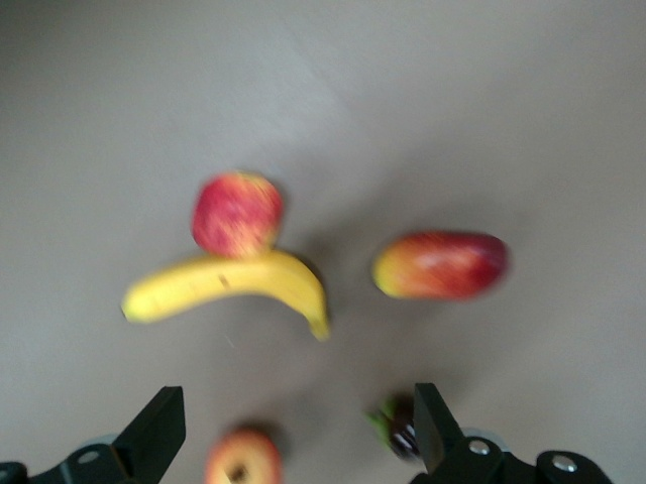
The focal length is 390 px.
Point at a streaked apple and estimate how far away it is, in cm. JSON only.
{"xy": [237, 214], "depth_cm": 30.5}
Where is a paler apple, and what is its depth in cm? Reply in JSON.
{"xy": [241, 459], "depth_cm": 36.5}
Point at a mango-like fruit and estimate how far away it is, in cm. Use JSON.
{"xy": [442, 265], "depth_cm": 33.7}
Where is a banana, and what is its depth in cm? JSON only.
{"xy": [231, 288], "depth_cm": 34.7}
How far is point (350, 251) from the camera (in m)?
0.383
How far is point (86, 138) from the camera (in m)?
0.342
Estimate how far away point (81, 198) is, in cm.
35.4
